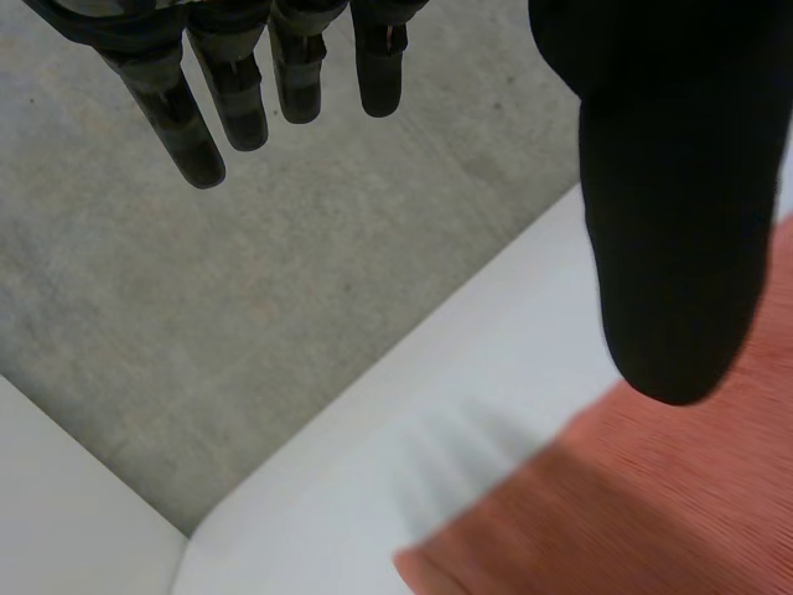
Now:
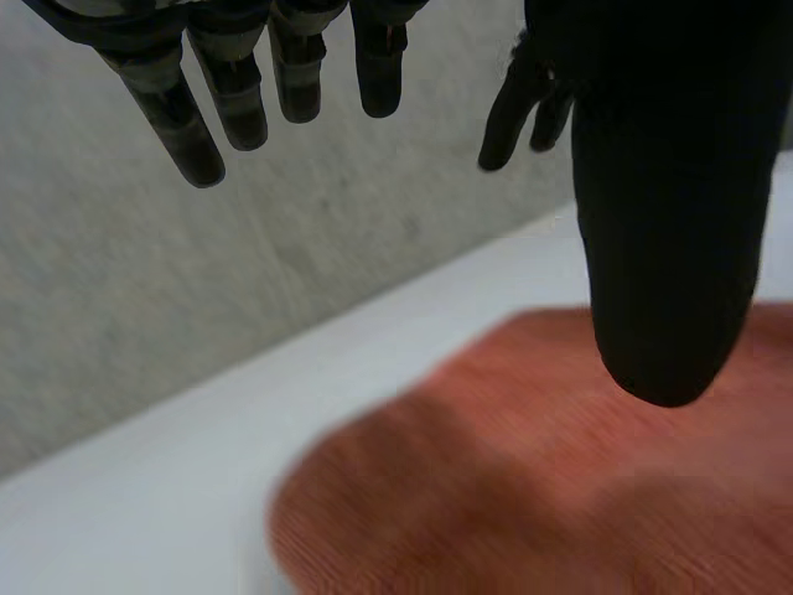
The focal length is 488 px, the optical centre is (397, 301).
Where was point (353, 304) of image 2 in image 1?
[549, 200]
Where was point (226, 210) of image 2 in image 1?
[409, 139]
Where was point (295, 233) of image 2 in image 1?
[477, 144]
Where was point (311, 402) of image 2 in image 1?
[580, 282]
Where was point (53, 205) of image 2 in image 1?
[269, 179]
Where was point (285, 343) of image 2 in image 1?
[495, 255]
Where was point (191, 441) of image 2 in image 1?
[467, 349]
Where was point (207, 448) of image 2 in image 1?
[491, 348]
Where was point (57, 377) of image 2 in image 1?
[313, 331]
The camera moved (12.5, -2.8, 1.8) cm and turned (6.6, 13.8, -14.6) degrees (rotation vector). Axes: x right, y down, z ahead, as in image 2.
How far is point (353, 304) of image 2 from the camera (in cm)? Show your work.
Same point in image 1: (549, 200)
Lens distortion: small
Without the rotation = (549, 200) rotated by (-6.6, -13.8, 14.6) degrees = (439, 285)
Parallax in x = 439 - 353 = 86 px
Pixels from centre = 439 - 397 = 42 px
Depth = (focal length * move right - pixels from centre * move ahead) / parallax = (488 * 12.5 - 42 * 1.8) / 86 = (6100 - 75.6) / 86 = 6024.4 / 86 = 70.1 cm
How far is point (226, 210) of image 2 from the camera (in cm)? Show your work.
Same point in image 1: (409, 139)
Lens distortion: small
Without the rotation = (409, 139) rotated by (-6.6, -13.8, 14.6) degrees = (326, 191)
Parallax in x = 326 - 226 = 100 px
Pixels from centre = 326 - 397 = -71 px
Depth = (focal length * move right - pixels from centre * move ahead) / parallax = (488 * 12.5 - (-71) * 1.8) / 100 = (6100 - (-127.8)) / 100 = 6227.8 / 100 = 62.3 cm
